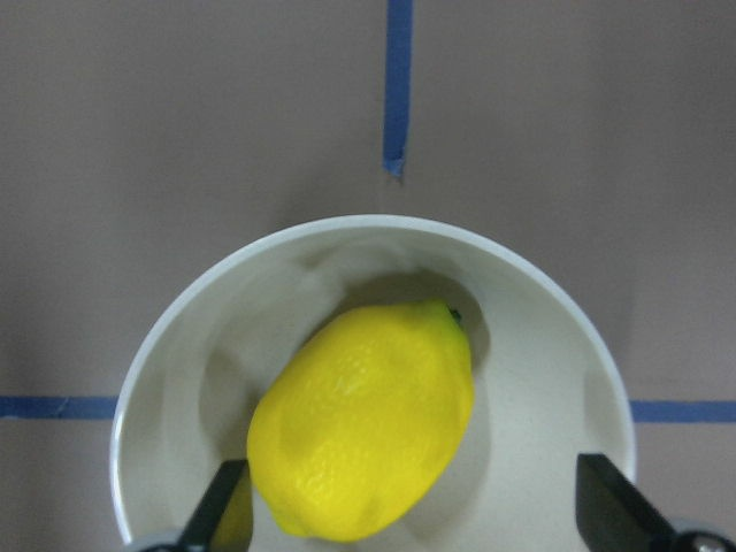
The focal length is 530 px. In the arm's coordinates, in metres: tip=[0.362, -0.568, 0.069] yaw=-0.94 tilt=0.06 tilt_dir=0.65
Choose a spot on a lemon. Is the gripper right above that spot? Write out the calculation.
Lemon: pixel (359, 424)
Going straight down, the gripper lands at: (409, 468)
Offset right in the image ≈ -0.014 m
Offset up in the image ≈ 0.014 m
Image right, in the arm's axes = (cos(yaw), sin(yaw)) = (cos(-0.94), sin(-0.94)) = (0.590, -0.808)
Image up, in the arm's axes = (-sin(yaw), cos(yaw)) = (0.808, 0.590)
Move = offset right × image right + offset up × image up = -0.014 × (0.590, -0.808) + 0.014 × (0.808, 0.590) = (0.003, 0.020) m
Target = tip + move = (0.362, -0.568) + (0.003, 0.020) = (0.365, -0.548) m
Distance to move = √(0.003² + 0.020²) = 0.02022 m
Lined up (within 0.02 m)? 0.02022 ≥ 0.02, so no
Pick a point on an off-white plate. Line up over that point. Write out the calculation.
Off-white plate: pixel (550, 397)
Going straight down, the gripper lands at: (409, 468)
Offset right in the image ≈ 0.051 m
Offset up in the image ≈ 0.014 m
Image right, in the arm's axes = (cos(yaw), sin(yaw)) = (cos(-0.94), sin(-0.94)) = (0.590, -0.808)
Image up, in the arm's axes = (-sin(yaw), cos(yaw)) = (0.808, 0.590)
Move = offset right × image right + offset up × image up = 0.051 × (0.590, -0.808) + 0.014 × (0.808, 0.590) = (0.041, -0.033) m
Target = tip + move = (0.362, -0.568) + (0.041, -0.033) = (0.403, -0.601) m
Distance to move = √(0.041² + (-0.033)²) = 0.053 m
Lined up before moving (within 0.02 m)? 0.053 ≥ 0.02, so no
